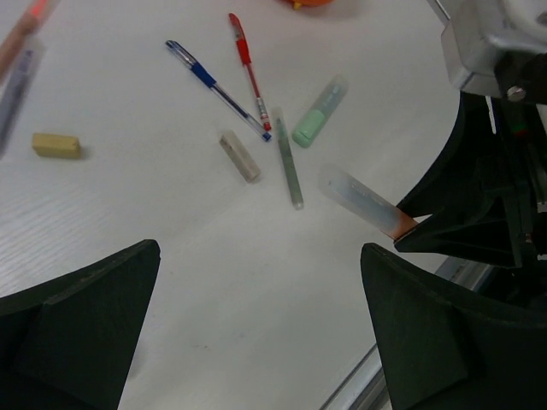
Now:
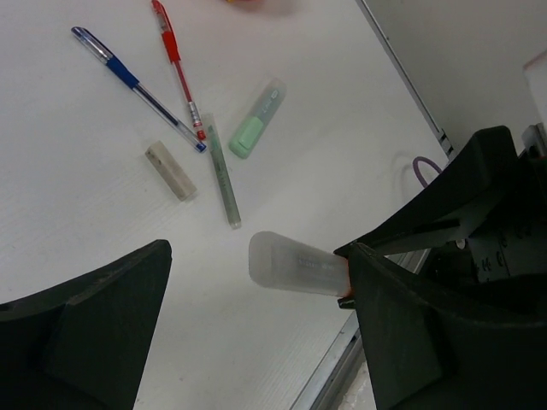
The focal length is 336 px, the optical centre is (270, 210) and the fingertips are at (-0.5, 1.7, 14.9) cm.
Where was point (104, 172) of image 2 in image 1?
[185, 157]
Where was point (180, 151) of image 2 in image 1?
[249, 139]
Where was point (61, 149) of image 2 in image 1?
[154, 137]
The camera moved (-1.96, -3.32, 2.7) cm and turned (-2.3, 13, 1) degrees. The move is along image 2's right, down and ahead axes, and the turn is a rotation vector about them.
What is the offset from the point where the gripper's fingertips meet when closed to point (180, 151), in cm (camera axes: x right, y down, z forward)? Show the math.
Same point in image 1: (249, 139)
Lens distortion: small
Corrected for the turn = (249, 139) rotated by (2.3, -13, -1) degrees = (168, 123)
Shift in y = 123 − 151 = -28 px
Pixels from centre = 123 − 210 = -87 px
Depth = (focal length × move down − pixels from centre × move ahead) / shift = (336 × (-3.32) − (-87) × 2.7) / (-28) = (-1115.52 − (-234.9)) / (-28) = -880.62 / (-28) = 31.5 cm
Right of the camera = (x − centre x) × depth / focal length = (180 − 270) × 31.5 / 336 = -8.4 cm
Down from the camera = (y − centre y) × depth / focal length = (151 − 210) × 31.5 / 336 = -5.5 cm
Offset = (right, down, depth) − fingertips = (-8.4, -5.5, 31.5) − (-0.5, 1.7, 14.9) = (-7.9, -7.2, 16.6) cm
Would closing now pinch that exact spot? no
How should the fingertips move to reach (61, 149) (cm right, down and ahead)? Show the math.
Same point in image 1: (154, 137)
Lens distortion: small
Corrected for the turn = (154, 137) rotated by (2.3, -13, -1) degrees = (56, 116)
Shift in y = 116 − 149 = -33 px
Pixels from centre = 116 − 210 = -94 px
Depth = (focal length × move down − pixels from centre × move ahead) / shift = (336 × (-3.32) − (-94) × 2.7) / (-33) = (-1115.52 − (-253.8)) / (-33) = -861.72 / (-33) = 26.1 cm
Right of the camera ≈ -16.4 cm
Down from the camera ≈ -4.8 cm
Offset = (right, down, depth) − fingertips = (-16.4, -4.8, 26.1) − (-0.5, 1.7, 14.9) = (-15.9, -6.5, 11.2) cm
Would closing now pinch that exact spot? no
